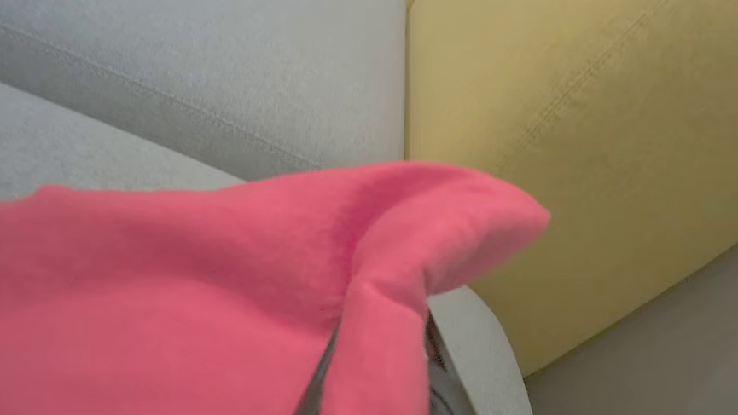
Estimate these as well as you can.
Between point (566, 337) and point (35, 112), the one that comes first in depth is point (35, 112).
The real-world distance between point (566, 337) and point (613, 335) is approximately 2.6 in.
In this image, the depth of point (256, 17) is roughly 22.1 in.
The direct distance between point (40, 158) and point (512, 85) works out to 15.2 in.
